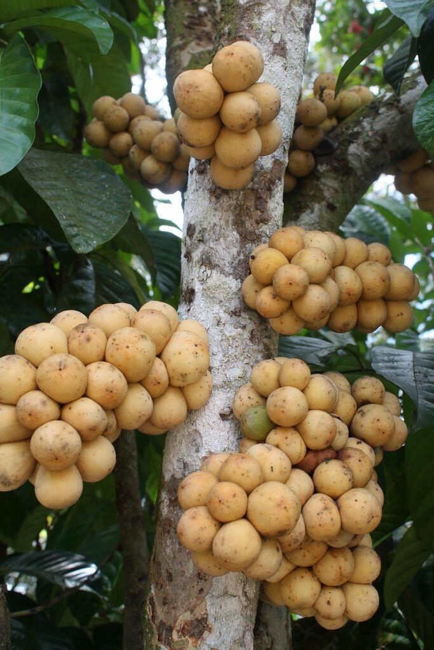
Distance, the green leaf located at <79, 195> to point <187, 341> in inches? Number only.
9.6
Which one is less deep in the scene, the green leaf located at <79, 195> or point <187, 341>?
point <187, 341>
depth check: point <171, 182> beyond point <108, 346>? Answer yes or no.
Yes.
What distance separates the round yellow fruit located at <197, 93> from the camera in inches? Number only.
28.0
How far away from the viewer does point <354, 485> sit in inches? Number only.
27.0
